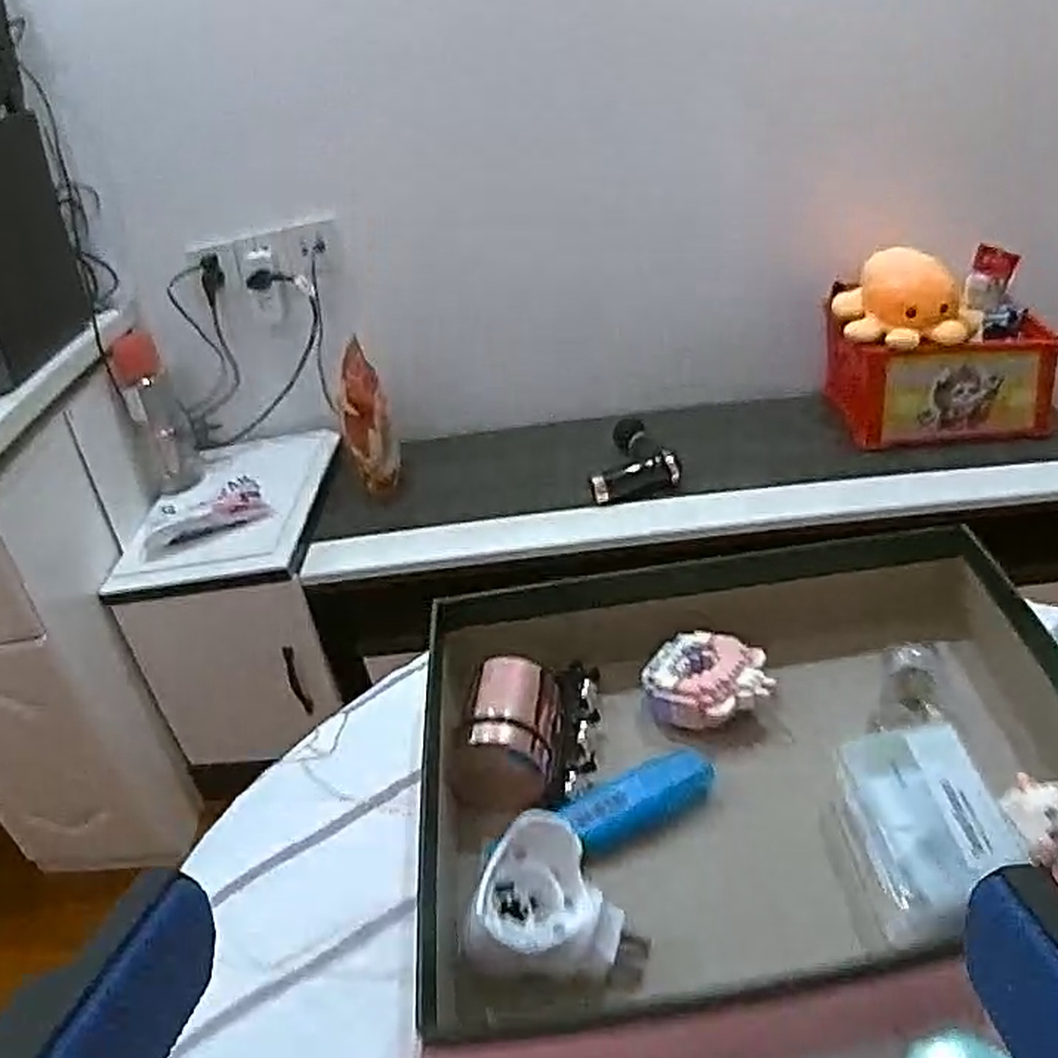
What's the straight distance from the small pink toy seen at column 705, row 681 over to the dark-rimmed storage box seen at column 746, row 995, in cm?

17.6 centimeters or so.

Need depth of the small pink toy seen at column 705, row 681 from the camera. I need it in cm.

Its depth is about 41.9 centimeters.

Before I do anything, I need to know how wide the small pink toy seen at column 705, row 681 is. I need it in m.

Close to 0.061 meters.

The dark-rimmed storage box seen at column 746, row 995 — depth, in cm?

Estimated at 26.6 centimeters.

